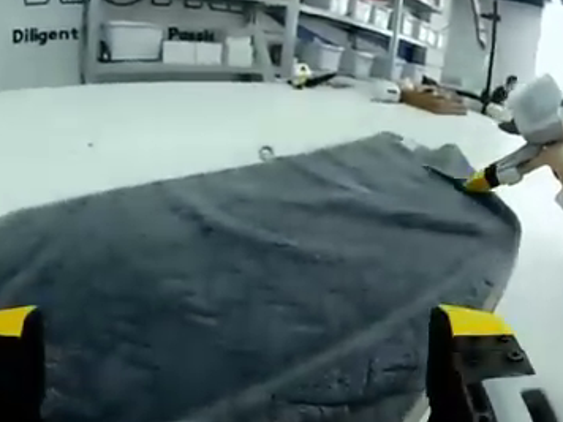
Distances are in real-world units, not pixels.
**Question:** What's the distance between point (18, 264) and point (226, 16)?
**Answer:** Roughly 301.9 cm

**Question:** depth from camera for the towel seen at (258, 261)
**Answer:** Roughly 24.4 cm

**Question:** what is distance of point (152, 179) to the camera
**Answer:** Roughly 34.7 cm

**Question:** Tell me whether point (451, 320) is closer to the camera than point (226, 16).
**Answer:** Yep

**Question:** Range to point (299, 376)?
**Answer:** Roughly 15.8 cm

